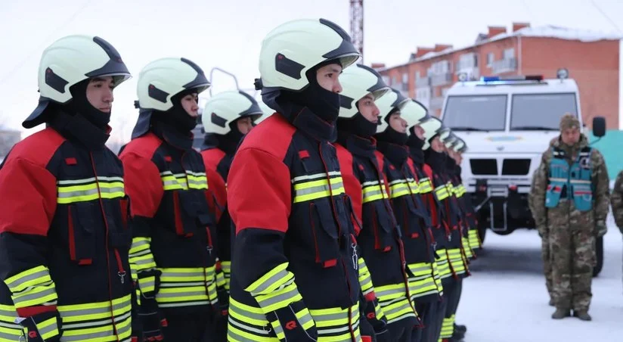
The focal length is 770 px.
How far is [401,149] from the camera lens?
556cm

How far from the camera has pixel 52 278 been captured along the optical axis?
11.7 feet

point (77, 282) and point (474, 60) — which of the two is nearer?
point (77, 282)

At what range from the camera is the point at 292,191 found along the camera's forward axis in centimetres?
322

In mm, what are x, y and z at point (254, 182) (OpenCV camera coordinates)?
(-226, 46, 3041)

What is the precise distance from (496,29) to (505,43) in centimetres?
262

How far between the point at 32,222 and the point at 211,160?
2.55 meters

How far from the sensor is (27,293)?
332cm

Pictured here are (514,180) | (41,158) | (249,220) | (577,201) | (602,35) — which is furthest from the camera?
(602,35)

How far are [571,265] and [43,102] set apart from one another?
7.18 metres

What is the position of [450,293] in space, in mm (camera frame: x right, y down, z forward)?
(1305, 1142, 7180)

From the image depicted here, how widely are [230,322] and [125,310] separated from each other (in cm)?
80

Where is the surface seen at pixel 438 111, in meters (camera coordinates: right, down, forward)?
(8.75, -4.10, 53.03)

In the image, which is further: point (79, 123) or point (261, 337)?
point (79, 123)

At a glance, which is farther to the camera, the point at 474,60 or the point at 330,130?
the point at 474,60

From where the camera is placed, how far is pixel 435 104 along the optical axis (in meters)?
58.9

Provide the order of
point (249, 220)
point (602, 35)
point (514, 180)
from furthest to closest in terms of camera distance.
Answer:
1. point (602, 35)
2. point (514, 180)
3. point (249, 220)

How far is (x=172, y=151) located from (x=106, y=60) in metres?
1.27

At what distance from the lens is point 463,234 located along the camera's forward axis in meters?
9.00

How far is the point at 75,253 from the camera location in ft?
11.8

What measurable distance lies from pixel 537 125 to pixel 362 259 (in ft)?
32.9

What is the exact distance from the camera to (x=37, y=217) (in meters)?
3.45

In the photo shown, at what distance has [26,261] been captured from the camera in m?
3.36
